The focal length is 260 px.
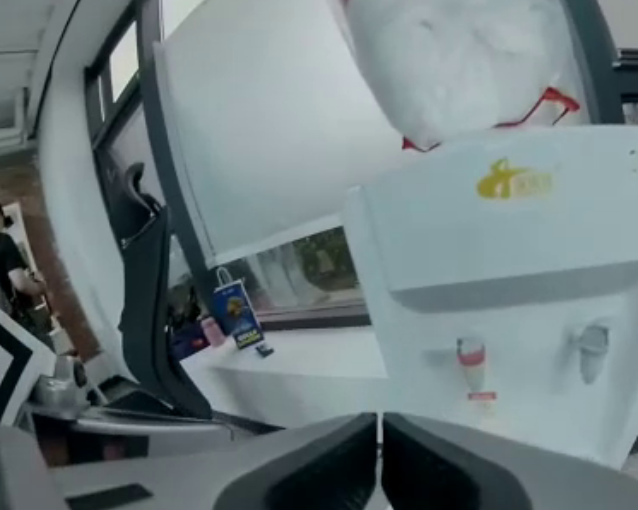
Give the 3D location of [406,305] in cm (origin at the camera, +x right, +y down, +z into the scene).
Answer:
(7.8, 4.5, 21.9)

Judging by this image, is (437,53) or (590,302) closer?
(590,302)

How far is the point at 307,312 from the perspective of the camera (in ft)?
3.504

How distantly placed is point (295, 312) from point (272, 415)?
0.433 metres

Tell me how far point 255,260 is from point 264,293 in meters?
0.161

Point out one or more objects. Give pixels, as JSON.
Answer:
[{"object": "white water dispenser", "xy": [529, 269]}]

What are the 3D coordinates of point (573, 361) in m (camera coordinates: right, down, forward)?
(0.241, 0.099, 0.158)

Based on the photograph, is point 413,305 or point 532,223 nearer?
point 532,223

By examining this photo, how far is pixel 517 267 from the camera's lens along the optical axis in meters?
0.149

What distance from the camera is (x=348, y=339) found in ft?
2.751

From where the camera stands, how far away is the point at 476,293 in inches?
7.07

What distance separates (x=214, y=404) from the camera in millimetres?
1160

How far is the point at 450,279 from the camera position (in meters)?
0.179

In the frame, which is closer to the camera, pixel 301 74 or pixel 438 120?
pixel 438 120

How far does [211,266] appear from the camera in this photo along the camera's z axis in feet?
4.362

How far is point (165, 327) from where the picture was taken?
647 millimetres

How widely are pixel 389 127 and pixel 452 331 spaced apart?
2.390 ft

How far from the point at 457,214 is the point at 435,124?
124mm
